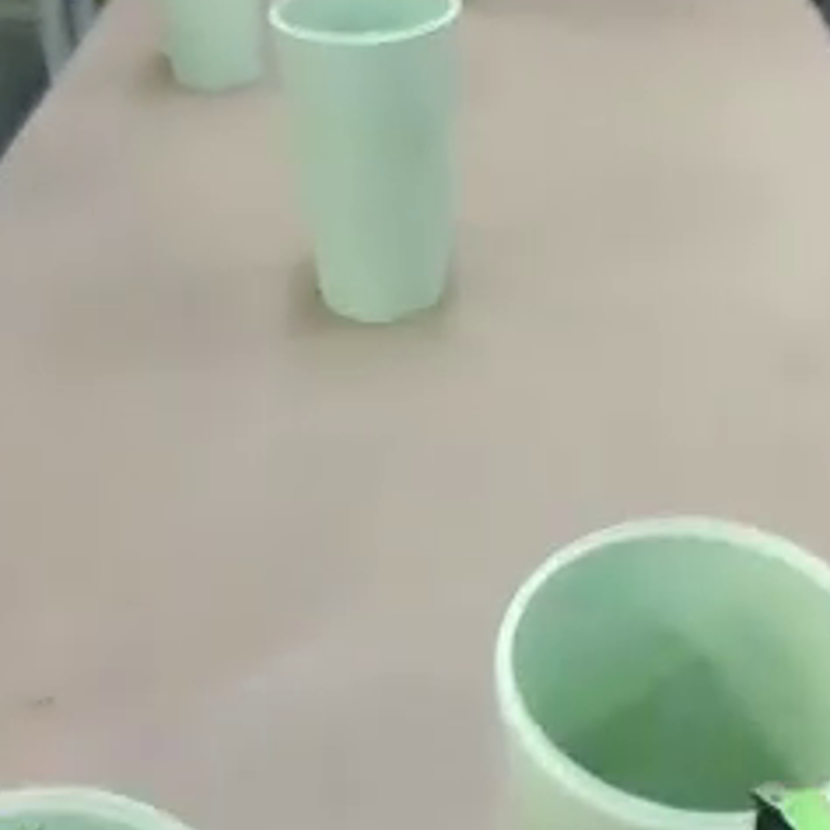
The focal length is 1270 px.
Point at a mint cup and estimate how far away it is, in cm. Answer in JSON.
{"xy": [379, 43], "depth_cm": 53.2}
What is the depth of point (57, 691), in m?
0.48
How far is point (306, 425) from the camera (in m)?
0.59
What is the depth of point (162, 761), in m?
0.45
